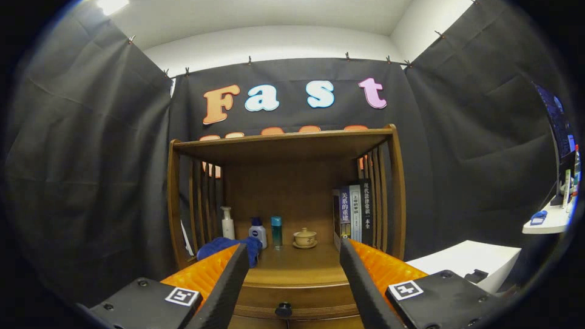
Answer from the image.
Input: Could you check which is nearer to the camera, the countertop near 296,269 or the drawer near 287,297?
A: the drawer
B: the countertop
Output: A
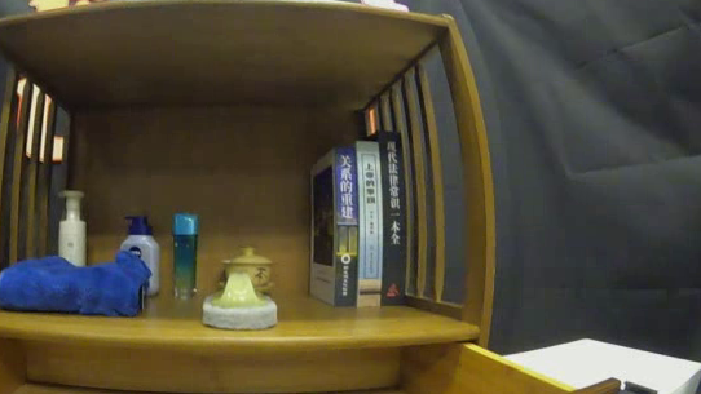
Input: Could you check which is nearer to the camera, the white pump bottle near 74,228 or the spot at pixel 406,3?
A: the spot at pixel 406,3
B: the white pump bottle near 74,228
Output: B
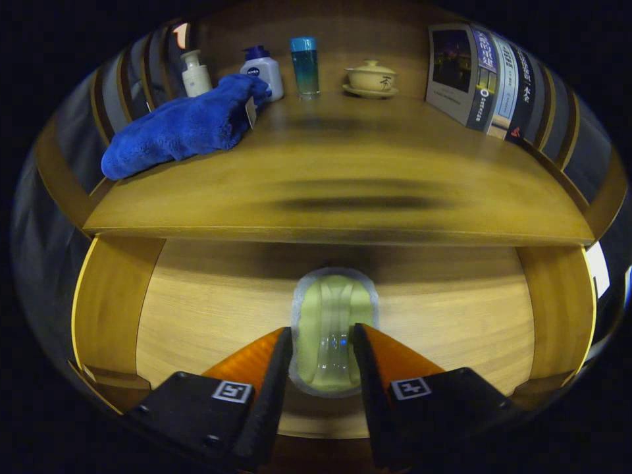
Input: Could you check which is nearer to the camera, the blue towel near 179,128 or the open drawer near 212,310?
A: the blue towel
B: the open drawer
Output: A
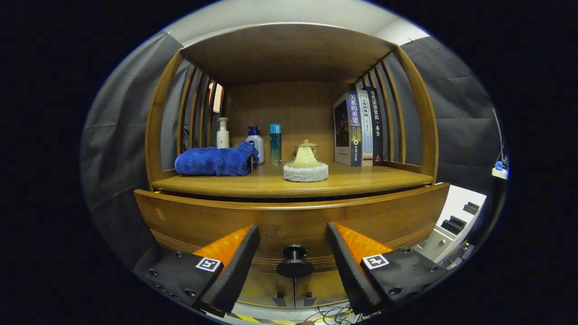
Input: Could you check which is nearer to the camera, the countertop near 361,180 or the white pump bottle near 222,134?
A: the countertop
B: the white pump bottle
Output: A
